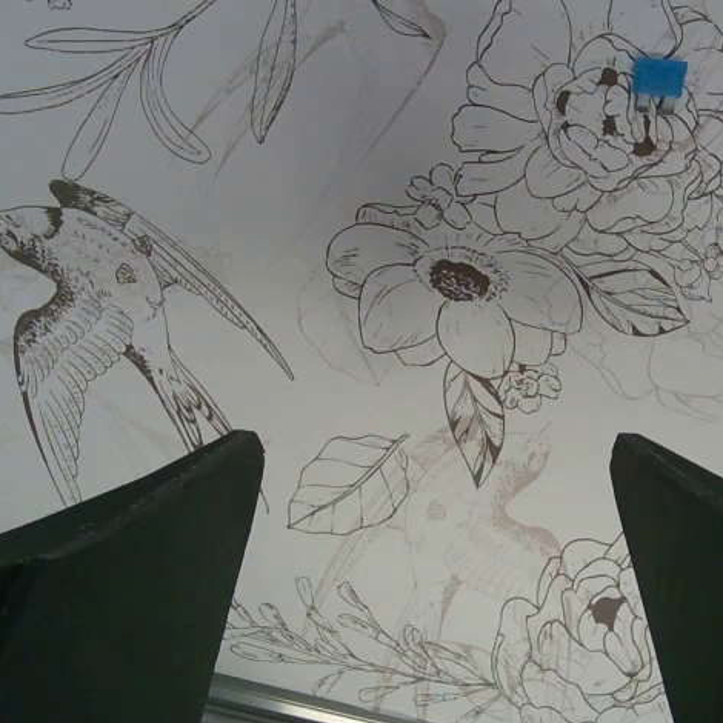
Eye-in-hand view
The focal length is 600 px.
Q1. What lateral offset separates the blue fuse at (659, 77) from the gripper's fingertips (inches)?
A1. 3.4 in to the right

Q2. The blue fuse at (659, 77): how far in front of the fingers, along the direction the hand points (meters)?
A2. 0.143 m

